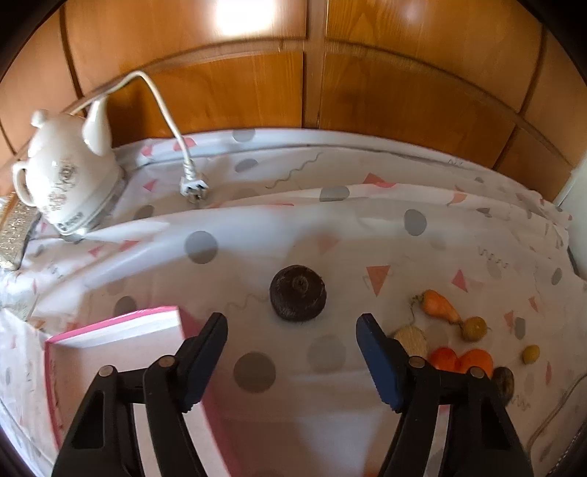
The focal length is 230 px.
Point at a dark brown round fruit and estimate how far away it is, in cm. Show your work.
Position in the image: (296, 290)
Edge pixels: (269, 293), (326, 293)
Span in pixels = 326 - 269 = 57 px
Actual span: about 4.2 cm
Distance = focal length * actual span / span in pixels = 230 * 4.2 / 57 = 16.9 cm
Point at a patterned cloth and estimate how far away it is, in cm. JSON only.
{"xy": [390, 221], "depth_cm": 22.0}
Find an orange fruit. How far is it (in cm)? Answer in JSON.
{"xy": [467, 358], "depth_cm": 13.0}
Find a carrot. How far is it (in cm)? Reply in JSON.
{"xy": [435, 305], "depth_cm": 16.6}
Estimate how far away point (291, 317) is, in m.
0.16
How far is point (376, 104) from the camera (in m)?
0.25
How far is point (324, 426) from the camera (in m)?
0.13
